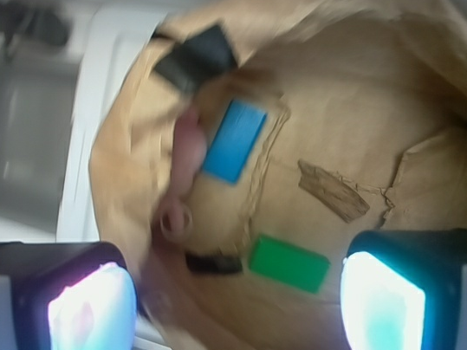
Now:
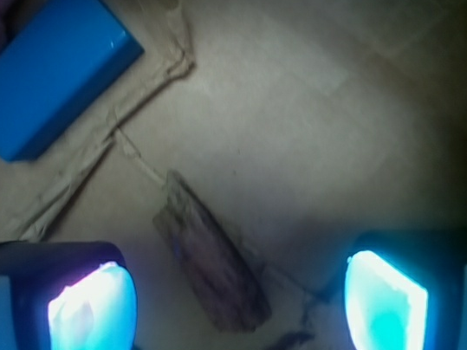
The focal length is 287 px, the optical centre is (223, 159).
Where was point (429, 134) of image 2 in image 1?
[403, 96]
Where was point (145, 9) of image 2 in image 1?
[260, 98]
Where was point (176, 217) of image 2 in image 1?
[312, 176]
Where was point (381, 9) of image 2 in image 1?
[360, 59]
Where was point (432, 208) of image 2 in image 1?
[420, 126]
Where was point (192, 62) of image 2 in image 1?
[289, 111]
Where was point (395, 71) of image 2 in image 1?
[376, 78]
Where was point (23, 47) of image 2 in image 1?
[223, 134]
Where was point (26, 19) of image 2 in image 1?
[206, 122]
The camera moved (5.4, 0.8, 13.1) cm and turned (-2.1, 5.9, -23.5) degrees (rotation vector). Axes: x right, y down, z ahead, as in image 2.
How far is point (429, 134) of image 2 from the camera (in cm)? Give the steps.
In image 1: (403, 96)
Lens distortion: too large to triangulate
Estimated depth ≈ 9.9 cm
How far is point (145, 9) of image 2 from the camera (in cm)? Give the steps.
In image 1: (260, 98)
Lens distortion: small
With the camera's turn undone = (260, 98) rotated by (2.1, -5.9, 23.5) degrees = (254, 102)
Parallax in x = 254 - 145 = 109 px
Pixels from centre = 254 - 223 = 31 px
Depth = (focal length * move right - pixels from centre * move ahead) / parallax = (287 * 5.4 - 31 * 13.1) / 109 = (1549.8 - 406.1) / 109 = 1143.7 / 109 = 10.5 cm
